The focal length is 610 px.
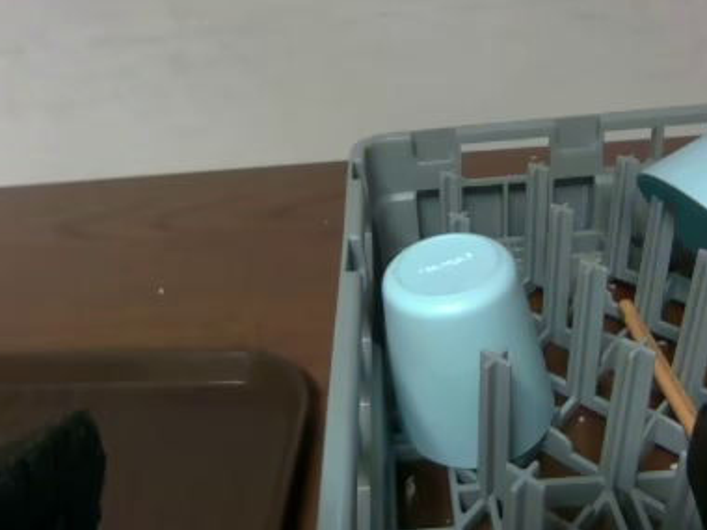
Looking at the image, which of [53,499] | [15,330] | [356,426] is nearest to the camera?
[53,499]

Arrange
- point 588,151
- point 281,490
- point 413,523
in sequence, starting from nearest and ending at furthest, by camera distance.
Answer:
point 413,523 → point 281,490 → point 588,151

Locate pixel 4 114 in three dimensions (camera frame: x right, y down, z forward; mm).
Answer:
(-353, -153, 618)

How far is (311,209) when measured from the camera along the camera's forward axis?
1.754 ft

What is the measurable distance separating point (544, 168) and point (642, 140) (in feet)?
0.27

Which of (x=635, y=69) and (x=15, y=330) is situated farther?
(x=635, y=69)

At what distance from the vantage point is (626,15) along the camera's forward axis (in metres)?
0.51

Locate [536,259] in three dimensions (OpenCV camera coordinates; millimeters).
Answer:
(122, -4, 397)

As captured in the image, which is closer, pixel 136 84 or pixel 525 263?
pixel 525 263

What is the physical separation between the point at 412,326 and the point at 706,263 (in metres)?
0.13

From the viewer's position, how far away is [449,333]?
9.24 inches

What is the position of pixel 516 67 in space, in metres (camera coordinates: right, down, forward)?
(0.151, -0.183, 0.545)

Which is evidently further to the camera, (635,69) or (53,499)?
(635,69)

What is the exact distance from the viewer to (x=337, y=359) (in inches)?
8.56

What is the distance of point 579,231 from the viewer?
41.4 centimetres

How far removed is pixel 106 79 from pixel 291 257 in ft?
0.93

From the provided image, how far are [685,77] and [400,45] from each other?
0.27 meters

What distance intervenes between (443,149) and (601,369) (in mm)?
171

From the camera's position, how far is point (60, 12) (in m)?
0.56

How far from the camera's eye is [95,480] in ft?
0.32

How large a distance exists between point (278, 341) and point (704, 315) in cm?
24.1

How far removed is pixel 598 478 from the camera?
25.8cm

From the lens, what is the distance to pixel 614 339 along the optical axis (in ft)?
1.04
